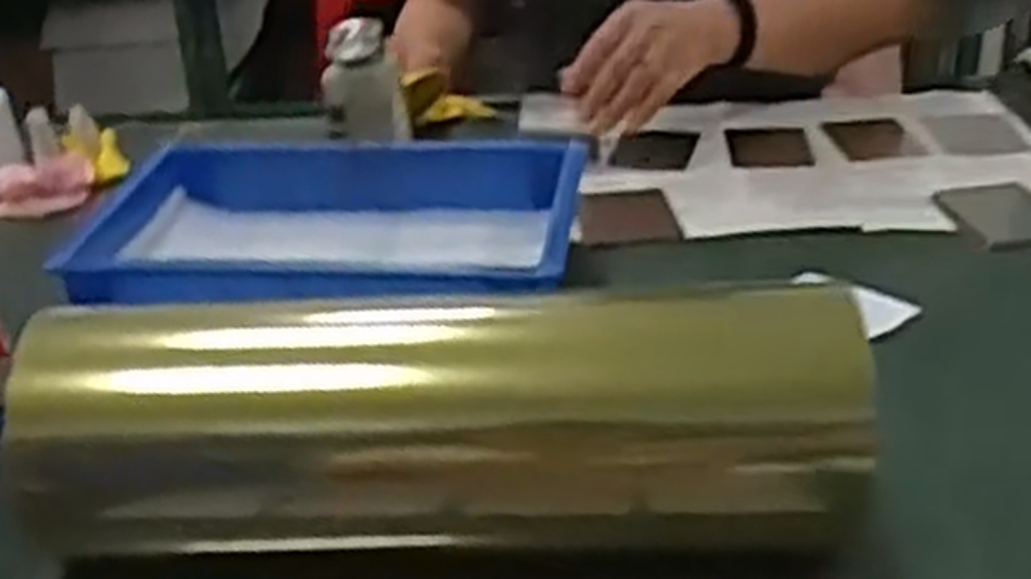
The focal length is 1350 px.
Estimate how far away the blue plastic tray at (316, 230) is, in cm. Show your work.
Opposite edges: (60, 251), (569, 247)
Real size ≈ 32.7 cm
Size in the image = √((569 − 60)² + (251 − 247)²) = 509 px
Distance from the camera = focal length × real size ÷ size in the image = 1350 × 32.7 ÷ 509 = 86.7 cm
